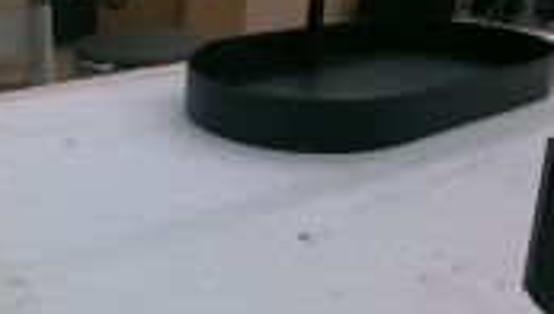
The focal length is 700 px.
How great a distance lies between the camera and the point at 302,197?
34.5cm

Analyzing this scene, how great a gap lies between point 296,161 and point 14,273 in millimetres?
176

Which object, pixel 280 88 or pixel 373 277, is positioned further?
pixel 280 88

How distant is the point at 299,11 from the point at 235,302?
9.541ft

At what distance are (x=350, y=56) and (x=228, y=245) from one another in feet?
1.146

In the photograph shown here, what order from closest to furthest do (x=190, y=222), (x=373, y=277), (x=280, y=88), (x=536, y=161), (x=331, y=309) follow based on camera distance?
(x=331, y=309) < (x=373, y=277) < (x=190, y=222) < (x=536, y=161) < (x=280, y=88)

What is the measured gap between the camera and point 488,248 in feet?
1.021

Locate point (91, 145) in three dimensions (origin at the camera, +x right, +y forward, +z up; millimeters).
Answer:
(-108, 392, 6)

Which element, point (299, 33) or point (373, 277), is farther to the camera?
point (299, 33)

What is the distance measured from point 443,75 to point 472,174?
19.9 cm

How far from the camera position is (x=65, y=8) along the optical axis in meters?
2.183

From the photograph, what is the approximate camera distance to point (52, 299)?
0.241 meters

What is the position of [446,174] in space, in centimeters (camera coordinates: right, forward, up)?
(8.9, 38.8, -0.9)

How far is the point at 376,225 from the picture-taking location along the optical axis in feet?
1.061

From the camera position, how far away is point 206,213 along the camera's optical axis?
12.61 inches

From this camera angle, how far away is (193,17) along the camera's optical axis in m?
2.110

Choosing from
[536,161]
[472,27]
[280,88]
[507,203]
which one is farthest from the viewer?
[472,27]

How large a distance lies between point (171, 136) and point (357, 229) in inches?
5.61

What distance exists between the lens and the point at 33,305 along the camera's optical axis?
0.777 feet

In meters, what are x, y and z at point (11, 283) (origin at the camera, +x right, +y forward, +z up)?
(-0.099, 0.249, -0.047)

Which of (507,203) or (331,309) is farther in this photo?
(507,203)

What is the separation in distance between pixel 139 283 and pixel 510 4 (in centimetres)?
308.3

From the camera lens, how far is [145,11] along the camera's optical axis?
7.154 feet
